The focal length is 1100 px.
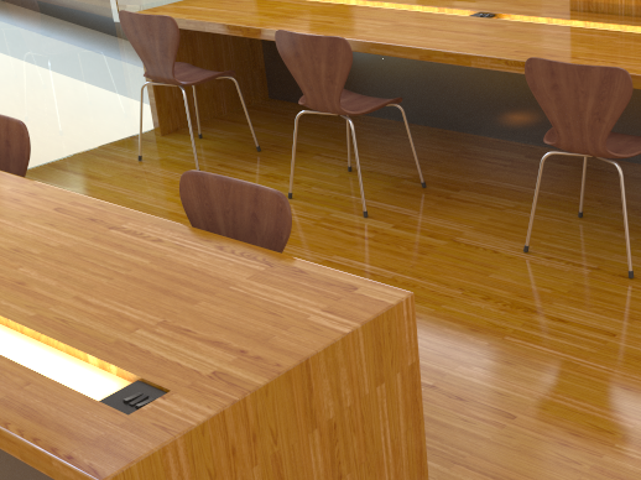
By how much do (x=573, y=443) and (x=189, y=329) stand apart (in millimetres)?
1080

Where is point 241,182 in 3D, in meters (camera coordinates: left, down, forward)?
(0.19, -0.14, 2.64)

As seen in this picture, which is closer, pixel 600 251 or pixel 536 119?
pixel 600 251

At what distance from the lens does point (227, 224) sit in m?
2.72

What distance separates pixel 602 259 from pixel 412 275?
2.11 ft

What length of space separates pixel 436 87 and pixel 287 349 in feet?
10.6

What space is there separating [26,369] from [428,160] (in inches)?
114

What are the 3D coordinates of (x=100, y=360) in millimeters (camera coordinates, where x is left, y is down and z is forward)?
(403, 223, 2083)

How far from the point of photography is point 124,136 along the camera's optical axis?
545 centimetres

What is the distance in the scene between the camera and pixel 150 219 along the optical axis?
2.72 metres

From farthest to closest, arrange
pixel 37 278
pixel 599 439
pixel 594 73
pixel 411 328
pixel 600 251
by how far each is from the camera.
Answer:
1. pixel 600 251
2. pixel 594 73
3. pixel 599 439
4. pixel 37 278
5. pixel 411 328

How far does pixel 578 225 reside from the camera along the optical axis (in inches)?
154

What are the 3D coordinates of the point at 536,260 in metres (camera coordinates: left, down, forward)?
(-0.73, 0.07, 3.69)

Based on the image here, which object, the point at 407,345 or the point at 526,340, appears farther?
the point at 526,340

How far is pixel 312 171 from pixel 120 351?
2.72 m

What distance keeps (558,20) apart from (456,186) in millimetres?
785

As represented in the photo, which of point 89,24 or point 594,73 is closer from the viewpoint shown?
point 594,73

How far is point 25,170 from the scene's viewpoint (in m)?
3.36

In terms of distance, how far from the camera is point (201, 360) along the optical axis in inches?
80.1

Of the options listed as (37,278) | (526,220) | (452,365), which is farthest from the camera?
(526,220)

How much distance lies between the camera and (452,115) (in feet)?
16.6

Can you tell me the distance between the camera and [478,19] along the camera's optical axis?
14.6ft

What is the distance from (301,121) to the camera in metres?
5.45
